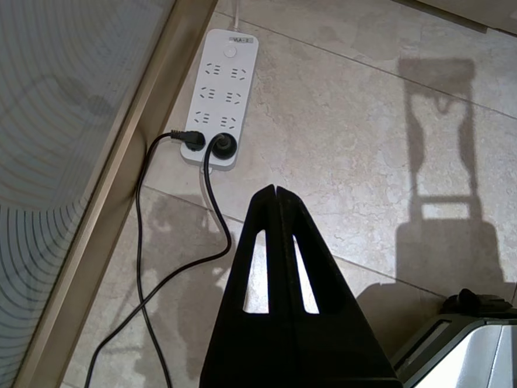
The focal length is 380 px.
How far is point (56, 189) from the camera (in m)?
0.41
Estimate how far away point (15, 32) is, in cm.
28.3
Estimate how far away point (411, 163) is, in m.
0.63
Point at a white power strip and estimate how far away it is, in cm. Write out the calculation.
Location: (231, 47)
Opposite edges: (193, 93), (246, 105)
Apparent span = √((246 - 193)² + (105 - 93)²) = 54 px
Real span ≈ 8.8 cm
Distance from the camera = focal length × real span / apparent span = 380 × 8.8 / 54 = 61.9 cm
